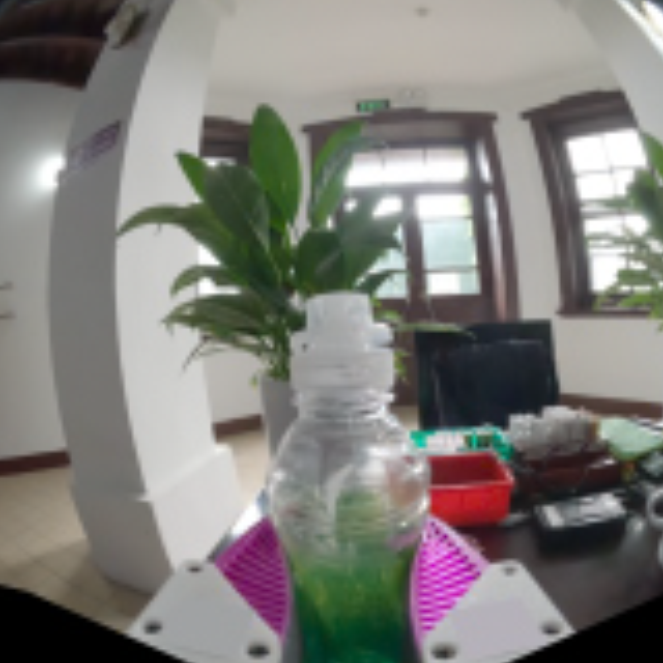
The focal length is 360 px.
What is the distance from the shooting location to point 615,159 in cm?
235.8

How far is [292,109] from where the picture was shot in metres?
3.517

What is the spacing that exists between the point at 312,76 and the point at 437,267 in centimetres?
239.7

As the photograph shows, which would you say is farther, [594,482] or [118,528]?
[118,528]

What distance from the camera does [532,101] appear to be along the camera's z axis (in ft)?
9.573

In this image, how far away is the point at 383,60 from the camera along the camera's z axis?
2.702 meters

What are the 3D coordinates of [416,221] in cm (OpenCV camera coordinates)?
(86.2, -115.3, 357.1)

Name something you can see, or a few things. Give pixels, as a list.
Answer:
- dark screen [491,370]
- red bowl [470,491]
- cluttered table [598,528]
- windows [424,213]
- clear plastic water bottle [350,507]

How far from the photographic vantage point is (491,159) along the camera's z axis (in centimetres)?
313.7

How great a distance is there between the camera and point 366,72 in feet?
9.618

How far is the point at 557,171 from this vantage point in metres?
2.869

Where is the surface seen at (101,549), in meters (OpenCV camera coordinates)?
(-1.045, 0.918, 1.125)

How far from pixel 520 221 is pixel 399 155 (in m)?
1.449

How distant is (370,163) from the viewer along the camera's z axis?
3.616 m

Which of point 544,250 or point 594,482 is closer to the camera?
point 594,482

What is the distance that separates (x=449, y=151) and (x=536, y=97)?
1341 mm

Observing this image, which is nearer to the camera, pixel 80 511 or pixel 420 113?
pixel 80 511

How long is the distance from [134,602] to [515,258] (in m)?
3.885
